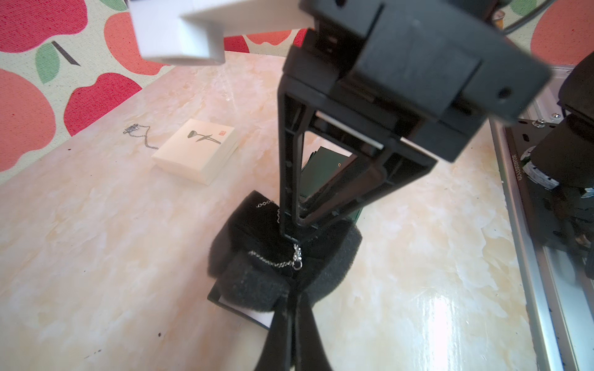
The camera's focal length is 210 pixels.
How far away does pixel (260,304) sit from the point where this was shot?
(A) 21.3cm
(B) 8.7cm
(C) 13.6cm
B
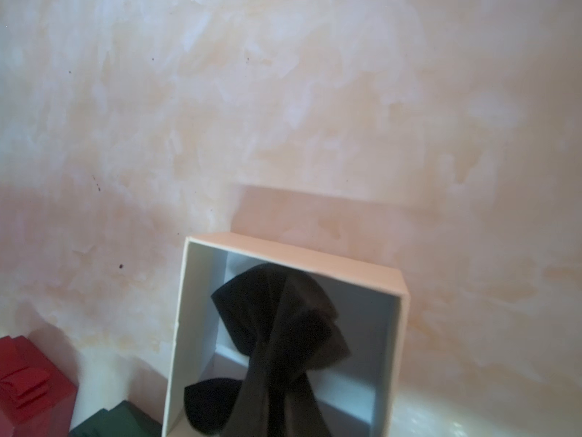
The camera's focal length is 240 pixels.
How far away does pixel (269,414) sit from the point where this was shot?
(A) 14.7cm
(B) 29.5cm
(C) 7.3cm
C
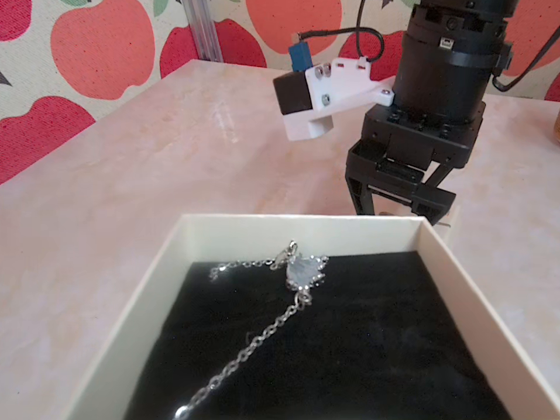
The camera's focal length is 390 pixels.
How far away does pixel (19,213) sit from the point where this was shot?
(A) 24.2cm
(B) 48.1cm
B
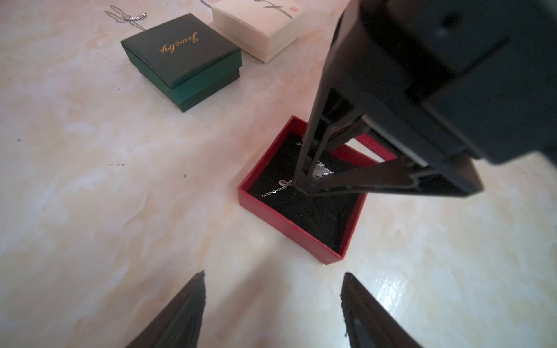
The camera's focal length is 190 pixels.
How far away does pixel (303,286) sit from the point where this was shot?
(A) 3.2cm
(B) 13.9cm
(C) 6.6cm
B
